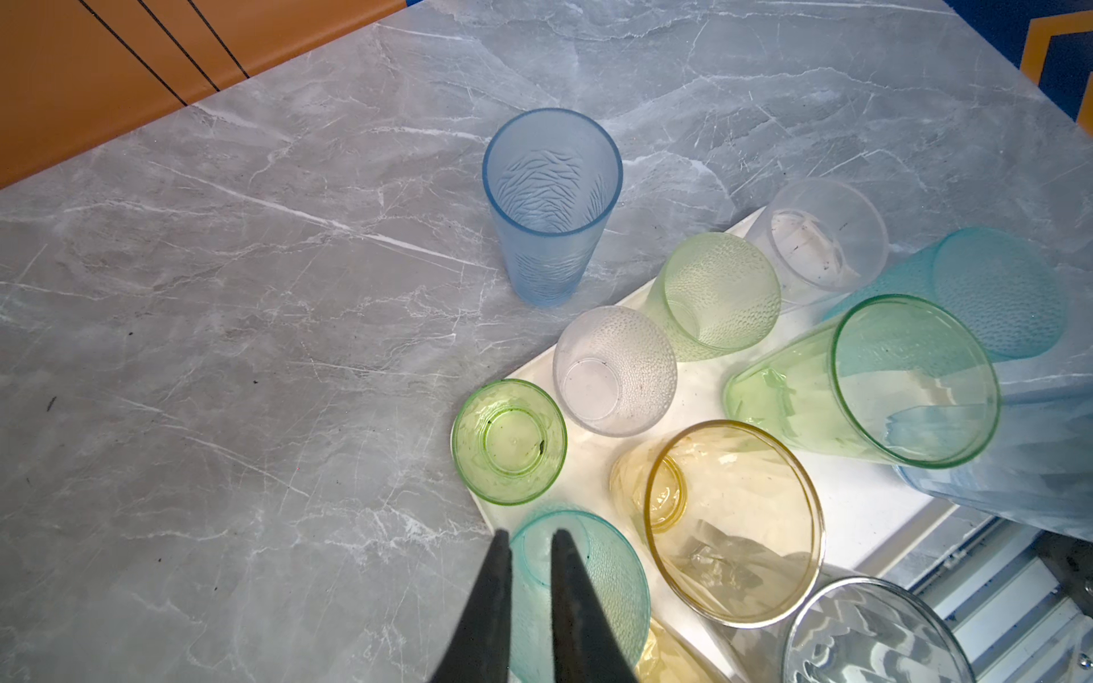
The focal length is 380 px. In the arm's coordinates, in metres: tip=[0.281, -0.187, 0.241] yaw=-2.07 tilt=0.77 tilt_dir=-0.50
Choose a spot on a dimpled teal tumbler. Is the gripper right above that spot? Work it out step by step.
Dimpled teal tumbler: pixel (612, 565)
Where the gripper would land: (528, 500)
Offset right in the picture ≈ 0.043 m
Offset up in the picture ≈ -0.026 m
Picture right, in the arm's axes = (cos(yaw), sin(yaw)) = (cos(-2.07), sin(-2.07)) = (-0.479, -0.878)
Picture up, in the arm's axes = (-sin(yaw), cos(yaw)) = (0.878, -0.479)
Move = offset right × picture right + offset up × picture up = 0.043 × (-0.479, -0.878) + (-0.026) × (0.878, -0.479) = (-0.043, -0.025) m
New position = tip + move = (0.281, -0.187) + (-0.043, -0.025) = (0.238, -0.212) m
Length of the move = √((-0.043)² + (-0.025)²) = 0.050 m
Lined up (within 0.02 m)? 0.050 ≥ 0.02, so no
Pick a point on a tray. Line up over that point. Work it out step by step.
Tray: pixel (878, 515)
Where the gripper would land: (528, 500)
Offset right in the picture ≈ 0.280 m
Offset up in the picture ≈ -0.018 m
Picture right, in the arm's axes = (cos(yaw), sin(yaw)) = (cos(-2.07), sin(-2.07)) = (-0.479, -0.878)
Picture up, in the arm's axes = (-sin(yaw), cos(yaw)) = (0.878, -0.479)
Move = offset right × picture right + offset up × picture up = 0.280 × (-0.479, -0.878) + (-0.018) × (0.878, -0.479) = (-0.150, -0.237) m
New position = tip + move = (0.281, -0.187) + (-0.150, -0.237) = (0.131, -0.424) m
Length of the move = √((-0.150)² + (-0.237)²) = 0.280 m
Already lined up (within 0.02 m)? 0.280 ≥ 0.02, so no
